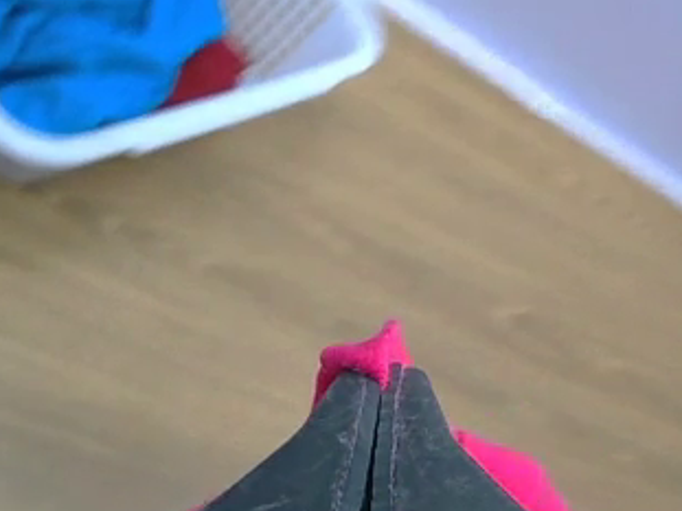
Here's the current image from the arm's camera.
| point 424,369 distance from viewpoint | 588 mm. |
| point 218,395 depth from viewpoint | 506 mm. |
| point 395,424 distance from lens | 111 mm. |
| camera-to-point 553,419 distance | 629 mm. |
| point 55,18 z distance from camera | 445 mm. |
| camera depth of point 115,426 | 469 mm. |
